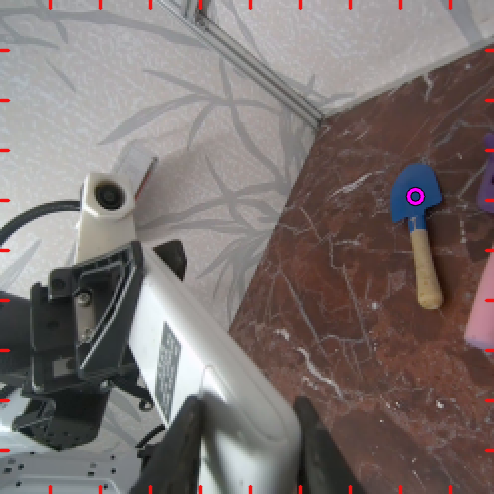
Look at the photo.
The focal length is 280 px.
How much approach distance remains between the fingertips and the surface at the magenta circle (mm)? Counting only the direction the gripper points, the surface at the magenta circle is ahead of the jaw tips by 292 millimetres.
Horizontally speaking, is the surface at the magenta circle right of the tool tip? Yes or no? Yes.
